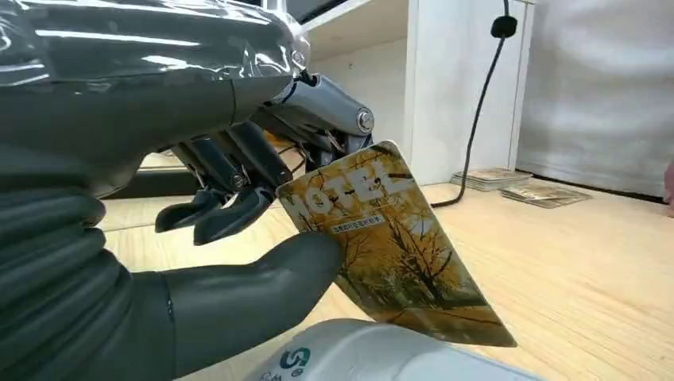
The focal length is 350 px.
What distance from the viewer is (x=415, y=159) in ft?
1.35
